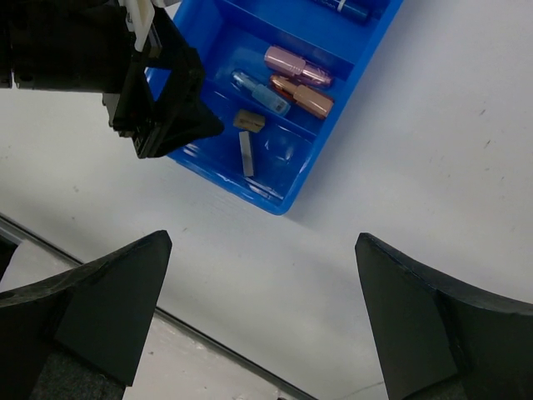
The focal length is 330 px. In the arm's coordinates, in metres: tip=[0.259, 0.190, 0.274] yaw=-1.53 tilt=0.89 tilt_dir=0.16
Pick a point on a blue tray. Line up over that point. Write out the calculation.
Blue tray: at (231, 32)
Where the gripper would land: (299, 216)
Gap right in the image ≈ -0.084 m
Gap up in the image ≈ 0.228 m
Image right, in the arm's axes = (cos(yaw), sin(yaw)) = (cos(-1.53), sin(-1.53)) = (0.041, -0.999)
Image up, in the arm's axes = (-sin(yaw), cos(yaw)) = (0.999, 0.041)
Move = gap right × image right + gap up × image up = -0.084 × (0.041, -0.999) + 0.228 × (0.999, 0.041) = (0.224, 0.093) m
Goal = tip + move = (0.259, 0.190) + (0.224, 0.093) = (0.483, 0.283) m
Distance to move = √(0.224² + 0.093²) = 0.243 m
Lined up before moving (within 0.02 m)? 0.243 ≥ 0.02, so no
